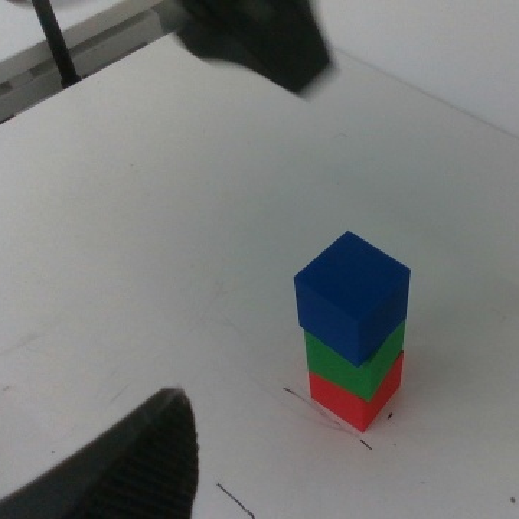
### Were the blue cube @ 353,281 exchanged with an item placed at the very middle of the picture, in which direction, left or right, would the item be carried?
[A] left
[B] right
B

### Suppose you stand behind the camera facing the same way. Which shoulder, right or left, is the blue cube @ 353,281 farther from?
[A] left
[B] right
A

